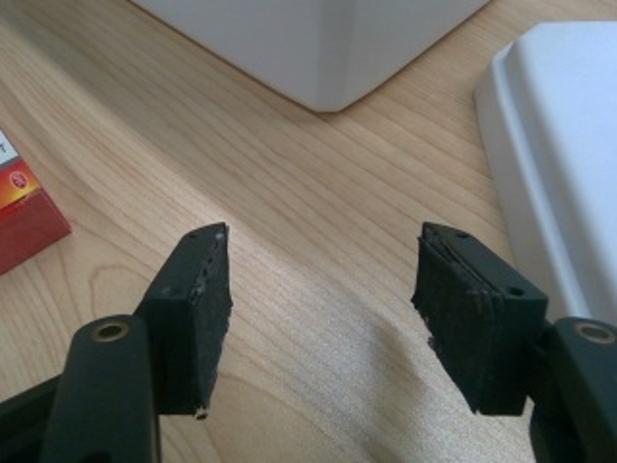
What depth does the camera see the spot at pixel (x=255, y=205) at? Roughly is fine.
Answer:
Approx. 149 millimeters.
Which is nearer to us in this shot, the spot at pixel (x=128, y=176) or the lid located at (x=614, y=174)?
Answer:
The lid located at (x=614, y=174).
Which one is closer to the lens, the spot at pixel (x=513, y=251) or the spot at pixel (x=614, y=29), in this image?
Answer:
The spot at pixel (x=513, y=251).
